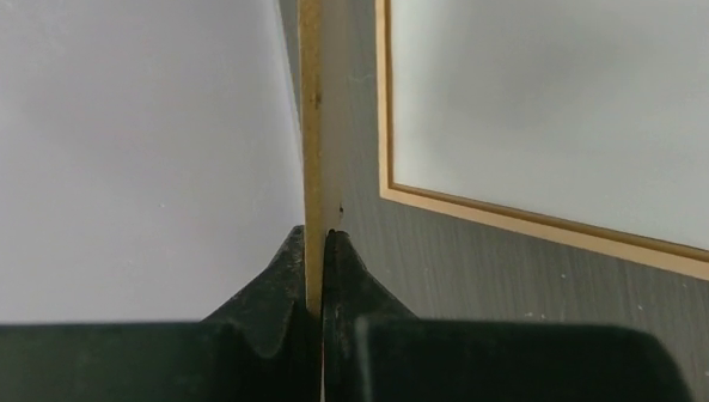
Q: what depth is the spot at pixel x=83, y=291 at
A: around 65.9 cm
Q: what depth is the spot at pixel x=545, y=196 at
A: around 53.6 cm
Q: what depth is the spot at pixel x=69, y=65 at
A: around 64.6 cm
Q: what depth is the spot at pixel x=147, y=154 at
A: around 71.1 cm
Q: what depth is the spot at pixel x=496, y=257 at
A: around 59.8 cm
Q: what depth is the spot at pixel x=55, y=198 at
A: around 63.8 cm
